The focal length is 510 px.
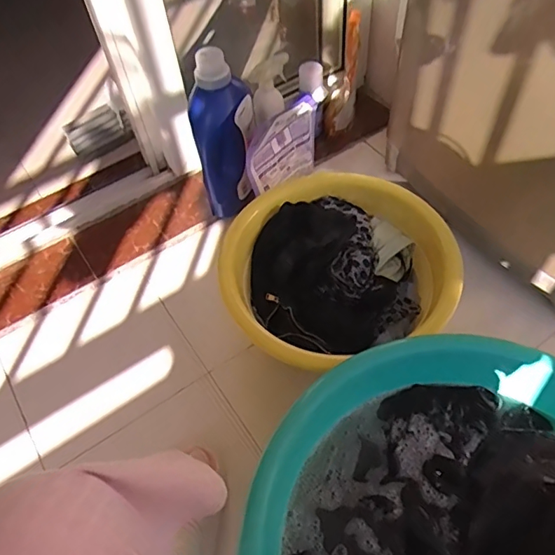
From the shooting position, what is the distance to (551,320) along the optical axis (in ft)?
2.98

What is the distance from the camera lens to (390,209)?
91.6cm

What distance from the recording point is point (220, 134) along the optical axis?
0.90 metres

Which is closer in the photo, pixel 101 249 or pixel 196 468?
pixel 196 468

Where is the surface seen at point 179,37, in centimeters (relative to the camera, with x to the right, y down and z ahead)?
(-25.6, -62.8, 133.2)

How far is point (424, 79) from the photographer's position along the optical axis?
0.87 metres

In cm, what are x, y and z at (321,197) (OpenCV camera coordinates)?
(8.1, -14.5, 92.8)

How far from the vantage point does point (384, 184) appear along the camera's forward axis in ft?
2.99

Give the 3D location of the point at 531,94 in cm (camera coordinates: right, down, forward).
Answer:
(34.7, -25.0, 69.5)

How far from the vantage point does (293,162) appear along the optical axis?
1027mm

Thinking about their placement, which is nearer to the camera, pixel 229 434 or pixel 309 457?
pixel 309 457

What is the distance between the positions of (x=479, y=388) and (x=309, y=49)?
0.99 m

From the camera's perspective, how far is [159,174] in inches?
44.03

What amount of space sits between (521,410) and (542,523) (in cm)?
38.7

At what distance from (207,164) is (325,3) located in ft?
1.45

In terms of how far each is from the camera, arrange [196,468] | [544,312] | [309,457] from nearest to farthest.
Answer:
[196,468] < [309,457] < [544,312]

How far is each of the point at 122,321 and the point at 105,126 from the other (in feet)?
1.47

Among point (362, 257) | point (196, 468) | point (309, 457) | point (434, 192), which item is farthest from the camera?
point (434, 192)

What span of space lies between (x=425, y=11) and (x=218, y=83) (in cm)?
34.9

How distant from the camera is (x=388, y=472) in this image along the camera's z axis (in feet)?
2.20

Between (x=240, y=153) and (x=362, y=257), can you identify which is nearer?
(x=362, y=257)

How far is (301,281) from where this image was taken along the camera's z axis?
0.86 metres

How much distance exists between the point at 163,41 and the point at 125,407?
62.9cm
